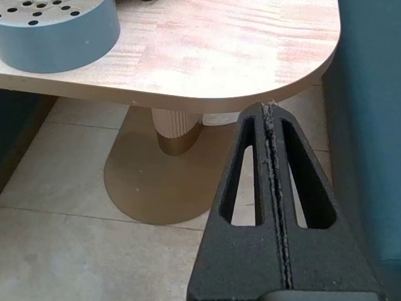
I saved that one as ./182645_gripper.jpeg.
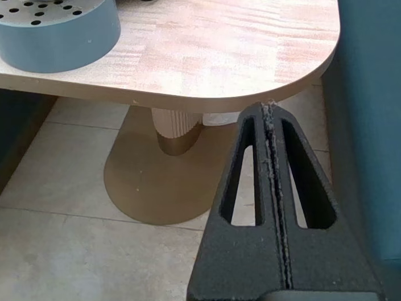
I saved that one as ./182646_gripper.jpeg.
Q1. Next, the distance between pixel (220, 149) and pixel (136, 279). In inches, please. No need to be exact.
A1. 18

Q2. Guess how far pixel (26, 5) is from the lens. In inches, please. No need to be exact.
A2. 13

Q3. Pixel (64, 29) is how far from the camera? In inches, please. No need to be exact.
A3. 13

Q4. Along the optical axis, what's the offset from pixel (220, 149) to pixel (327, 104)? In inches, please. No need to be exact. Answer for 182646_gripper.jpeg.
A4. -6

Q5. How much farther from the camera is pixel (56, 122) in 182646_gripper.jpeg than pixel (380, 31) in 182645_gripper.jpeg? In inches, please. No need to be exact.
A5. 16

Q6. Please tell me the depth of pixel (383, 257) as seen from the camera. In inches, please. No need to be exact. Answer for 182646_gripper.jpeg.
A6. 23

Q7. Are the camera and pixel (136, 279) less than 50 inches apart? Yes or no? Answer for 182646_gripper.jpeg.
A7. yes

